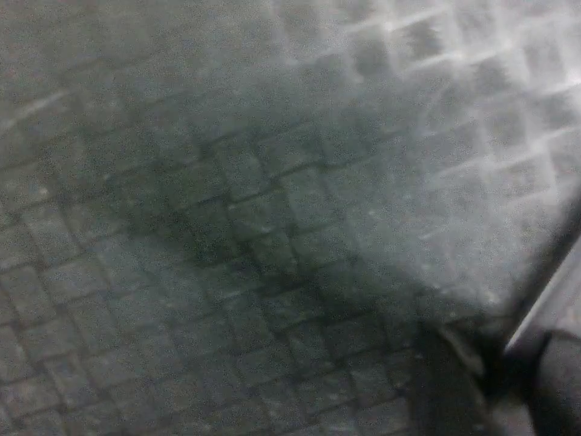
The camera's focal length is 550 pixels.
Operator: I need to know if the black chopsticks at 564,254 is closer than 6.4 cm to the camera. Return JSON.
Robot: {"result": false}
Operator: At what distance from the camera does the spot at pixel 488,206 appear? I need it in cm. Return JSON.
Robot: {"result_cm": 11.8}
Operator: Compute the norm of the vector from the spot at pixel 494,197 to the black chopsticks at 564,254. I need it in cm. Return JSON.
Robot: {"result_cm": 2.1}
